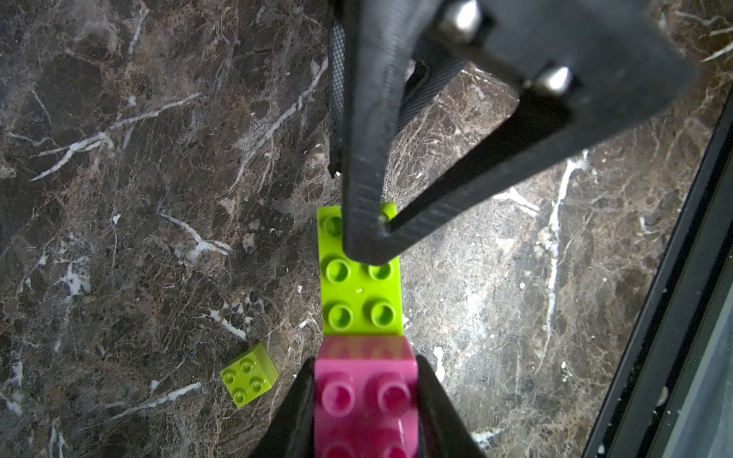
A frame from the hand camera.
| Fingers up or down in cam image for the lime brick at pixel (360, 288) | up |
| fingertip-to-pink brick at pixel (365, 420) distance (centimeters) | 2.9 |
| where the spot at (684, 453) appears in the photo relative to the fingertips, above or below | below |
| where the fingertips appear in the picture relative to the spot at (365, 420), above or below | above |
